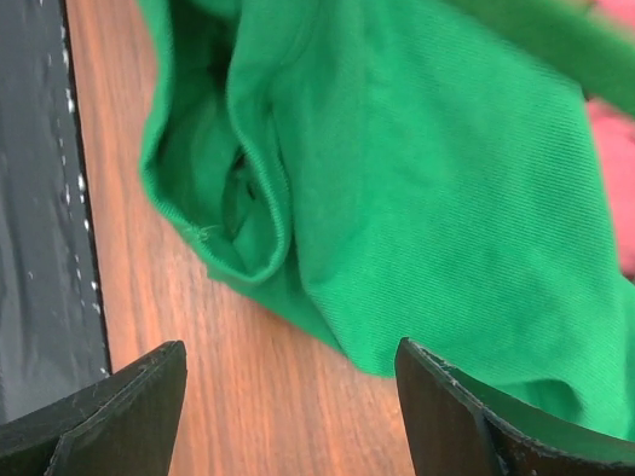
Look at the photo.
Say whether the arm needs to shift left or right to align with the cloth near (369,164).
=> right
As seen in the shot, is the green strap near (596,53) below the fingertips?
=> no
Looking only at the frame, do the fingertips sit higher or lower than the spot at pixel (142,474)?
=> higher
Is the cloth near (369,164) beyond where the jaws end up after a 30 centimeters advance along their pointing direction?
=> no
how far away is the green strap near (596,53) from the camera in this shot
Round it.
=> about 9 centimeters
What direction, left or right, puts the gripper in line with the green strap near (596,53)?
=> right
